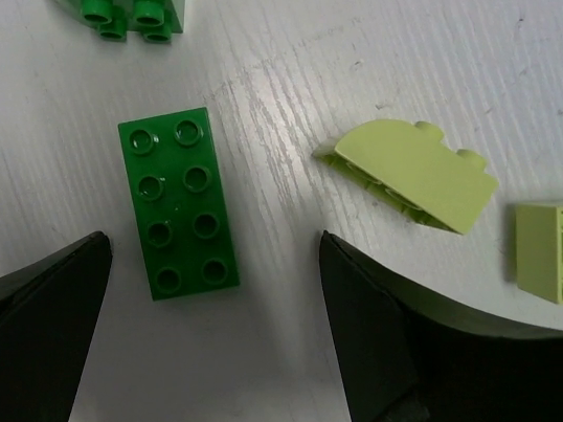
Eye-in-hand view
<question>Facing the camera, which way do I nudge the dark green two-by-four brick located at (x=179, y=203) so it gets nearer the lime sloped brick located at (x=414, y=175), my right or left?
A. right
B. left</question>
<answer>B</answer>
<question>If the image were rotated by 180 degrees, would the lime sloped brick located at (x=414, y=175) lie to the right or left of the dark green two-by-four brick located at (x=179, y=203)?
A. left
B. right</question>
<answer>A</answer>
